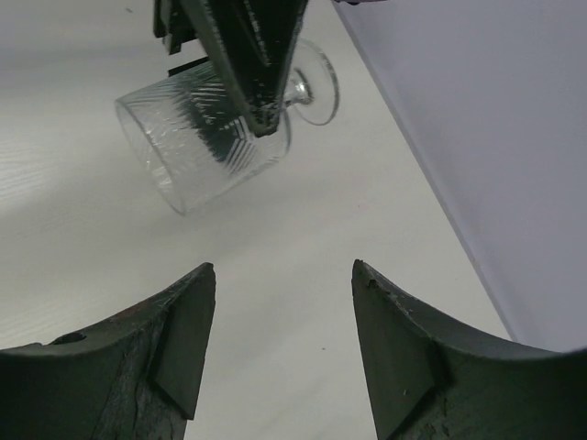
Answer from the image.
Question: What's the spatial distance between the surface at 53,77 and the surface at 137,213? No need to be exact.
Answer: 173 mm.

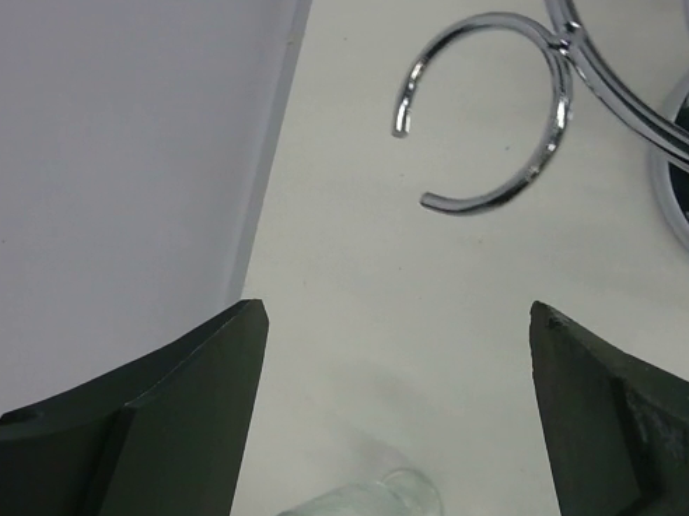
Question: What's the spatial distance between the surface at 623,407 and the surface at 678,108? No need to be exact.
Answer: 276 mm.

